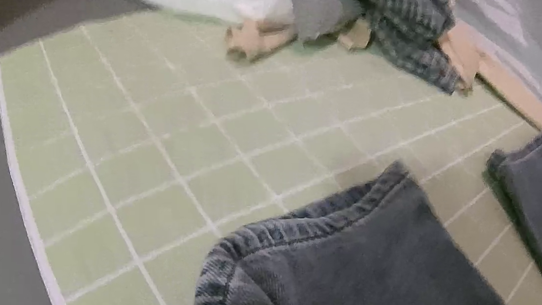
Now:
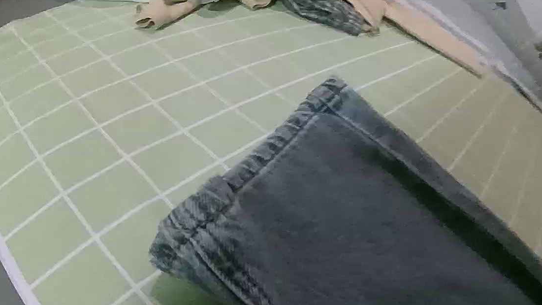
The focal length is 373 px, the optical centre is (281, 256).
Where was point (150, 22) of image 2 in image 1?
[241, 52]
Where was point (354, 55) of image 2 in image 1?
[445, 120]
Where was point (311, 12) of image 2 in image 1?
[408, 62]
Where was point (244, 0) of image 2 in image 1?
[340, 39]
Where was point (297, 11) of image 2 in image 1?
[393, 59]
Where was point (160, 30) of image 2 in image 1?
[250, 62]
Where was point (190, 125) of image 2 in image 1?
[282, 193]
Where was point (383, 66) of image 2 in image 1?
[475, 134]
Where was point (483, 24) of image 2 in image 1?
out of view
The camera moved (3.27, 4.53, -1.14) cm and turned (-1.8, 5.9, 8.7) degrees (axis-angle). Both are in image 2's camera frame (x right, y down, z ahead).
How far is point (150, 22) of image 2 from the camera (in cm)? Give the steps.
In image 1: (241, 52)
Lens distortion: too large to triangulate
Estimated depth ≈ 28.5 cm
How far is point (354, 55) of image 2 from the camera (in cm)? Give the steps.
In image 1: (445, 120)
Lens distortion: too large to triangulate
Estimated depth ≈ 35.8 cm
